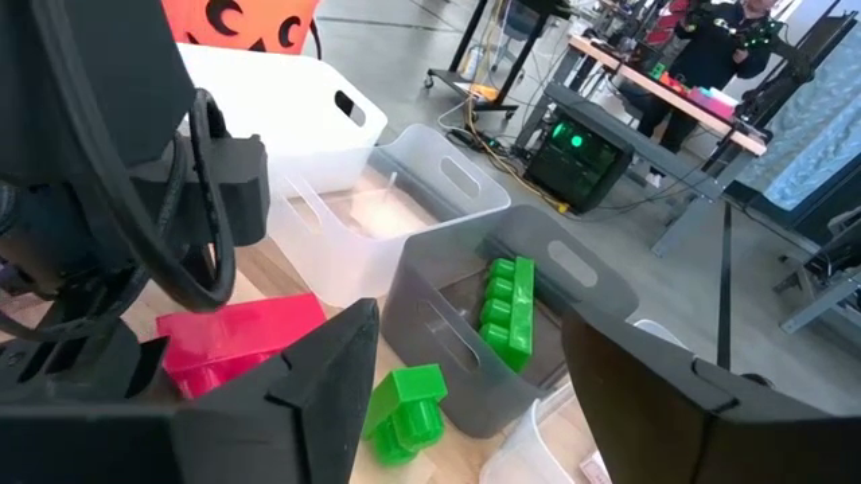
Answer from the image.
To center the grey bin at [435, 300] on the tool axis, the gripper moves 0.008m left and 0.078m down.
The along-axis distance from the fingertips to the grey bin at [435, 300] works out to 0.157m.
